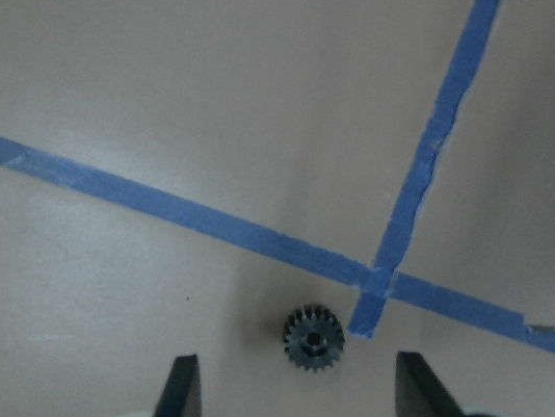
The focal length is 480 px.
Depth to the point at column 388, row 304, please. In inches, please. Approximately 7.1 in.
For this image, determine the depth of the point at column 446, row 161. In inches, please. Approximately 6.9 in.
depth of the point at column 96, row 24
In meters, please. Approximately 0.169 m.
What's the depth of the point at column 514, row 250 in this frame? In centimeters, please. Approximately 17.8 cm.
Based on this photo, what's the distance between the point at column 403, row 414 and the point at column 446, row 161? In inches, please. Approximately 3.4 in.
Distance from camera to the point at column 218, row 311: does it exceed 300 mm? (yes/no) No.
